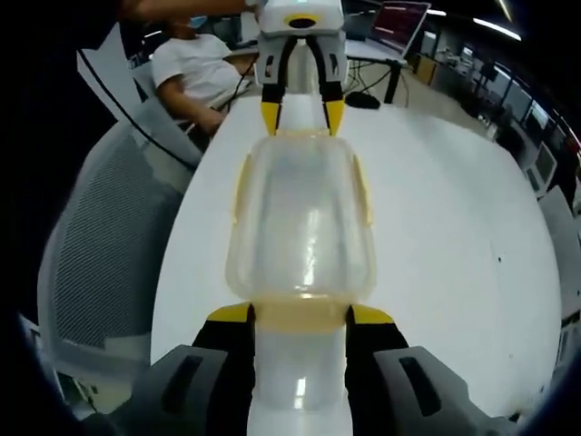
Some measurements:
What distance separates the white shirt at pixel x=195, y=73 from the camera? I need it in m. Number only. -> 0.551
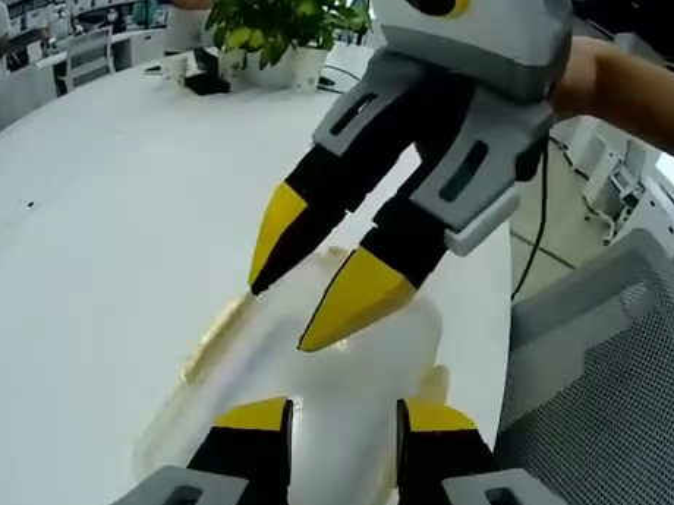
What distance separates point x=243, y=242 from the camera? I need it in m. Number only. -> 0.287
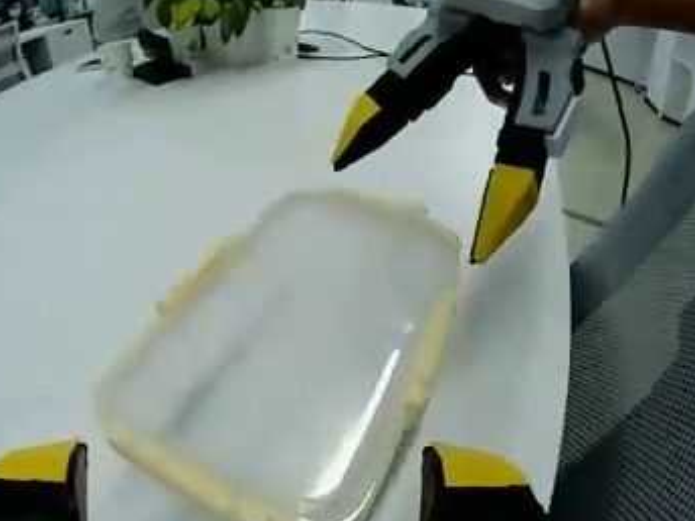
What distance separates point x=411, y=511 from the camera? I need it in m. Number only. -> 0.173
